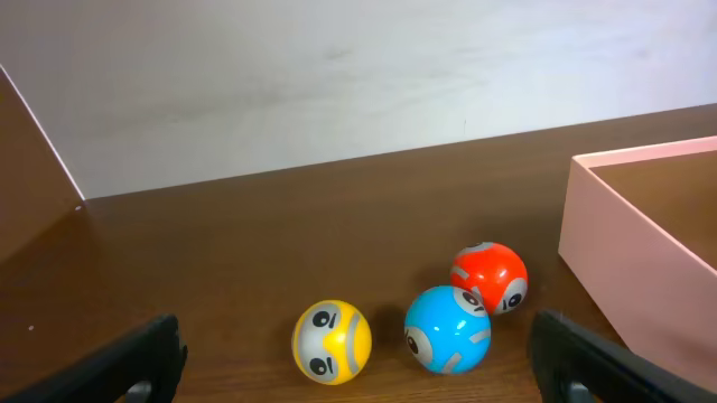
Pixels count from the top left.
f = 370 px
How far is it from the fingertips to the orange ball at pixel (489, 272)? Tell me briefly.

About 20.3 cm.

how far left or right do the fingers have to go to be in line with the blue ball at pixel (446, 328)
Reply in plain English.

5.6 cm right to line up with the blue ball at pixel (446, 328).

Along the gripper's pointing direction, would the blue ball at pixel (446, 328) lie beyond a 20 cm advance?

No.

